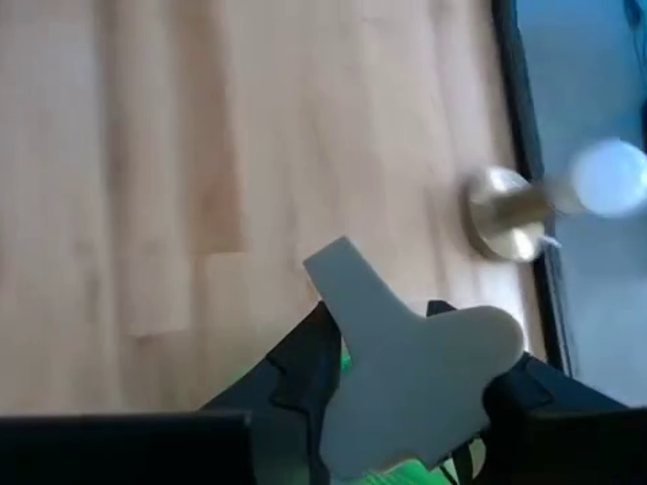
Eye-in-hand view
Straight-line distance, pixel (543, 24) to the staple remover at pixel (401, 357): 252.6 centimeters.
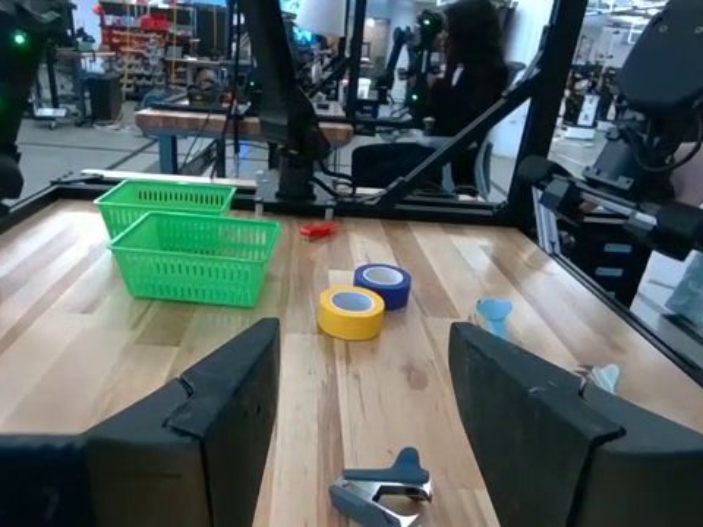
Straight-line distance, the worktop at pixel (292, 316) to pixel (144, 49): 405.3 centimeters.
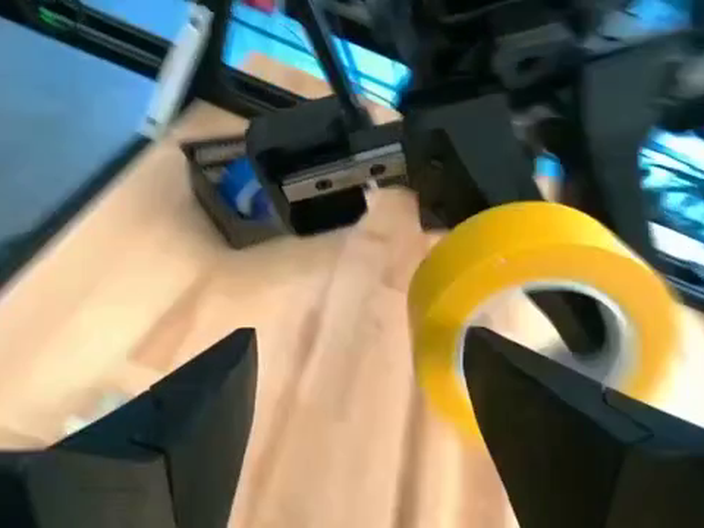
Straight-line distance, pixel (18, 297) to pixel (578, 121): 36.6 centimeters.
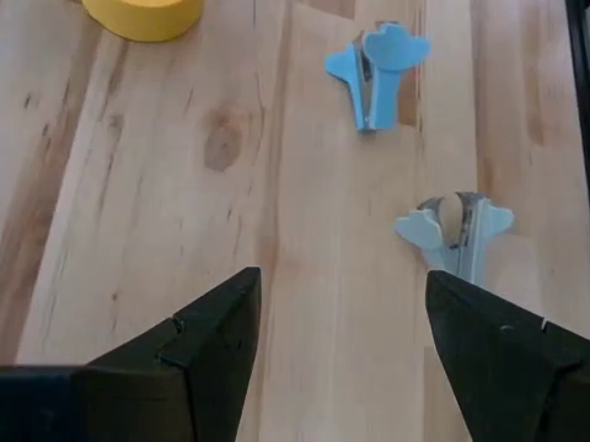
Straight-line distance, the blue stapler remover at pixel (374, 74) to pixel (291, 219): 8.5 centimeters.
